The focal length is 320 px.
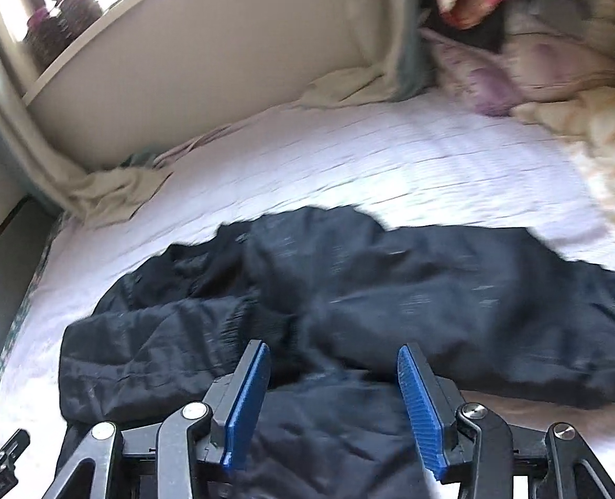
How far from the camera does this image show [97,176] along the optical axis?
0.885 meters

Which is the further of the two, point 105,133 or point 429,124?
point 105,133

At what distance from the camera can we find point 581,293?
206 millimetres

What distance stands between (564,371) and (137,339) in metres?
0.450

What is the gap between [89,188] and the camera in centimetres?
86.9

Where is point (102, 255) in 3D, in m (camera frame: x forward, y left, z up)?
(0.678, 0.505, -0.007)

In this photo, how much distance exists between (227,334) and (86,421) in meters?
0.246

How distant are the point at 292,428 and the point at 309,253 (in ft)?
0.590

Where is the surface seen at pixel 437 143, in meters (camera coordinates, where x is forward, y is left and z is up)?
(0.461, -0.202, 0.171)

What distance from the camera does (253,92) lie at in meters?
0.821

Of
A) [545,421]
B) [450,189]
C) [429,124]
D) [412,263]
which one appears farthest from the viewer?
[429,124]

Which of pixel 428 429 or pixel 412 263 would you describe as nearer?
pixel 428 429

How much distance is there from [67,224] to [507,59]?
1.275 m

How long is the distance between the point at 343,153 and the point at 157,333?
408 mm

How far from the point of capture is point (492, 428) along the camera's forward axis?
0.184ft

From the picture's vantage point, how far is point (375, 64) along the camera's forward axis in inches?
28.03

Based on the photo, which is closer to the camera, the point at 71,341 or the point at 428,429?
the point at 428,429

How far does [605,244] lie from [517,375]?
21.0 centimetres

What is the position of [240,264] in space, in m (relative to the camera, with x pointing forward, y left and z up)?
(0.401, 0.085, -0.018)

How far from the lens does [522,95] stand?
412 millimetres

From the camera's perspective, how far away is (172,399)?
0.283 m

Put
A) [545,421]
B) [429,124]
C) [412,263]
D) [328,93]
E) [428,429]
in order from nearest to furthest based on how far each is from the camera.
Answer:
[428,429]
[545,421]
[412,263]
[429,124]
[328,93]

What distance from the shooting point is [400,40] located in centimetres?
57.4
